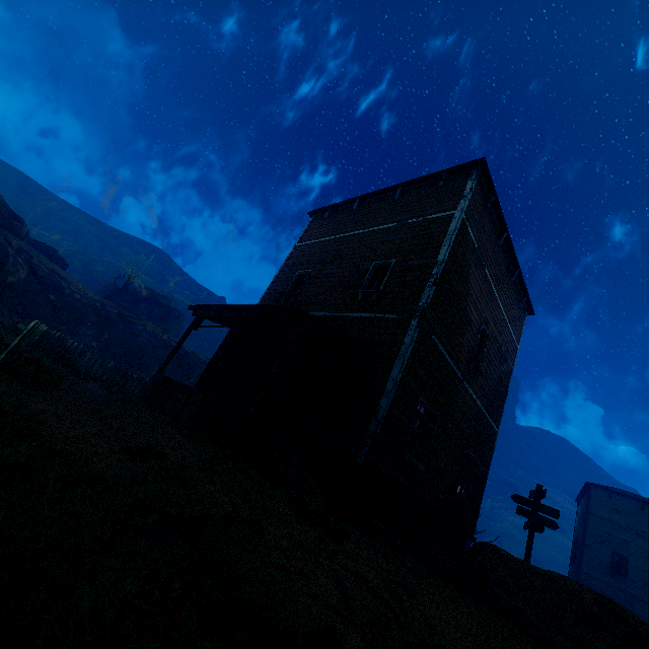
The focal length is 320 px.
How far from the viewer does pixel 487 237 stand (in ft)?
37.8

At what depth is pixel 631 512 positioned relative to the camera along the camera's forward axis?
23.3 metres

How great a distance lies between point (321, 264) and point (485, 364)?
725cm

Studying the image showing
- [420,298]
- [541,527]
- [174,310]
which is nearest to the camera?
[420,298]

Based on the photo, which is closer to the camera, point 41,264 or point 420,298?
point 420,298

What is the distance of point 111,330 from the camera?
26000 millimetres

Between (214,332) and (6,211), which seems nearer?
(6,211)

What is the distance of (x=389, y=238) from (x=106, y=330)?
24.6 metres

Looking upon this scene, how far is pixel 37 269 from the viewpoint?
25.2 m

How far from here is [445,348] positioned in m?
9.61

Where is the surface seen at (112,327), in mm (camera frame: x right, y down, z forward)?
(-17257, 206, 26359)

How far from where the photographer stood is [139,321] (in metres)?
29.1

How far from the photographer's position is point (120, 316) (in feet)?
92.7

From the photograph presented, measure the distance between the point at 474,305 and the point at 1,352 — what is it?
1258 centimetres

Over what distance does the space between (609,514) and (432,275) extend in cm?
2776

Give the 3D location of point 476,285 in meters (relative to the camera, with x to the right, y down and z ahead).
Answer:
(5.15, -1.33, 11.02)

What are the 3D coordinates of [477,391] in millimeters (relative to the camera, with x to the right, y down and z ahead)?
(5383, 2378, 11445)

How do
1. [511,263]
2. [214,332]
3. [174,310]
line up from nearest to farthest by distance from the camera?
[511,263], [174,310], [214,332]

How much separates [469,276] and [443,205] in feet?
8.09

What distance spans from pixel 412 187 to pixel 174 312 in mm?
35144

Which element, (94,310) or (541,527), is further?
(94,310)

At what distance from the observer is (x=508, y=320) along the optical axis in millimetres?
13562

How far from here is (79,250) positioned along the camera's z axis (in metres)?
63.2
